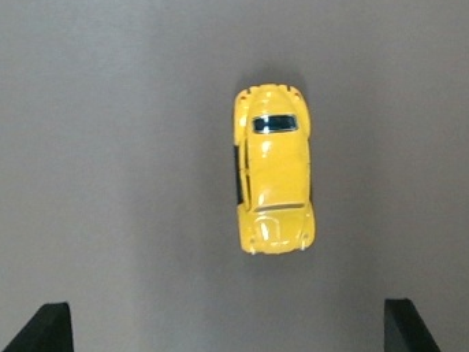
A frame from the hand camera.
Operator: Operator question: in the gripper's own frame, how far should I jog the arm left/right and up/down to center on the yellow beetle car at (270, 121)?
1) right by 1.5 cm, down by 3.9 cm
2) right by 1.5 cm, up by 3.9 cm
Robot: 2
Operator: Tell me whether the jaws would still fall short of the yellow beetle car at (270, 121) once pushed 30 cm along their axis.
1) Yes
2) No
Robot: 2
